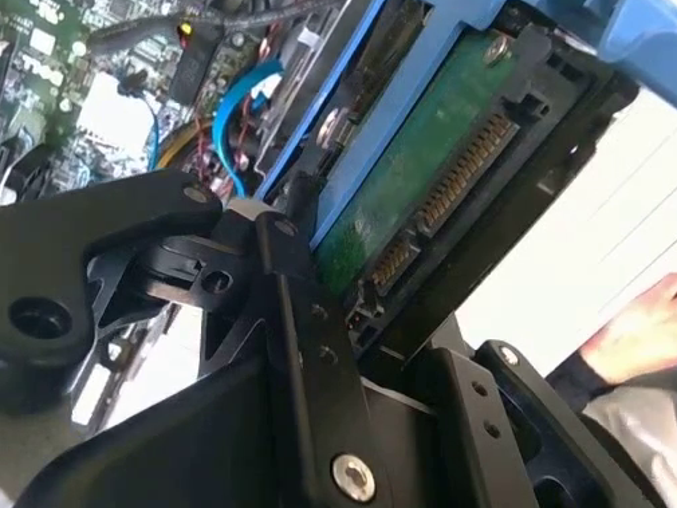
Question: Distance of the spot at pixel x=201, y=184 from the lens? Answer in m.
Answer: 0.114 metres

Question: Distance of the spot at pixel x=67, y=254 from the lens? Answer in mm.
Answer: 79 millimetres

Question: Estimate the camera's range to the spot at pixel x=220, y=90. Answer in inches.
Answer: 13.3 inches

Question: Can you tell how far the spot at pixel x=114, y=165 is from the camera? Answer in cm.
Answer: 37.4 centimetres

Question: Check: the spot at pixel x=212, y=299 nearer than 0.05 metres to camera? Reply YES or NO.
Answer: NO

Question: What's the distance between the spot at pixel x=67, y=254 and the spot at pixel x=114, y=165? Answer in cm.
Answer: 32.5 centimetres

